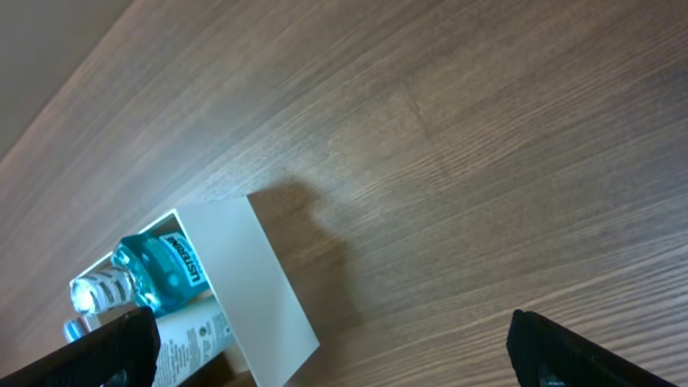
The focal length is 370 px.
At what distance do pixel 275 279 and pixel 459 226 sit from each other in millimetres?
195

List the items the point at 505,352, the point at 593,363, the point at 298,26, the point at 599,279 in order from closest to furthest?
the point at 593,363 → the point at 599,279 → the point at 505,352 → the point at 298,26

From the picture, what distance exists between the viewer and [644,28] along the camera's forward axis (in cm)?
26.7

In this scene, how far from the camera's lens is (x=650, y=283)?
0.922 ft

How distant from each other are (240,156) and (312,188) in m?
0.097

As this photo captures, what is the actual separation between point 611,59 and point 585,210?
4.62 inches

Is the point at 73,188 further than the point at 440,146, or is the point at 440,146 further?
the point at 73,188

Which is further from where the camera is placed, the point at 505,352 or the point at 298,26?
the point at 298,26

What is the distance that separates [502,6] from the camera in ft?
0.986

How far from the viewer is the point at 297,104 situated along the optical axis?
14.95 inches

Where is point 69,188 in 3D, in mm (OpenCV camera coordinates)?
(-407, -7, 536)

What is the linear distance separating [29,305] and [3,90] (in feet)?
1.150

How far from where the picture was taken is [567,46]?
11.25 inches

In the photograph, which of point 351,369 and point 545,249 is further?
point 351,369

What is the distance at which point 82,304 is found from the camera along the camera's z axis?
0.884ft

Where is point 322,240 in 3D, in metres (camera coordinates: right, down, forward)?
(-0.023, 0.050, 0.385)

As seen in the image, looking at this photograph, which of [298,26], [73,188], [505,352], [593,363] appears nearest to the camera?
[593,363]

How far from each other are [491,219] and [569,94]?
11.8 centimetres

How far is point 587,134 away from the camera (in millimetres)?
287

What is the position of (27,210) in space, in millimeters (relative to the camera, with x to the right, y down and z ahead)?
(-508, 27, 581)

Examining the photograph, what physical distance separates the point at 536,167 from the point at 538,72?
77 mm

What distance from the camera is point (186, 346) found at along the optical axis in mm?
297

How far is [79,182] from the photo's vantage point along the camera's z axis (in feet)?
1.725
